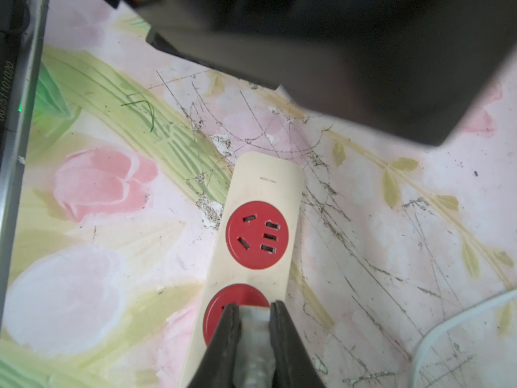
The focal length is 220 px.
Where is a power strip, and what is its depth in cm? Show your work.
Pixel: (251, 257)
Endpoints: (210, 267), (286, 287)
Apparent size = sqrt((286 - 210)^2 + (287 - 267)^2) = 79 px
Actual size ≈ 4.4 cm
Depth = focal length * actual size / apparent size = 220 * 4.4 / 79 = 12.3 cm
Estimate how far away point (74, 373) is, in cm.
12.5
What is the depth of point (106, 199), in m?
0.151
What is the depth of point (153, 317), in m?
0.137
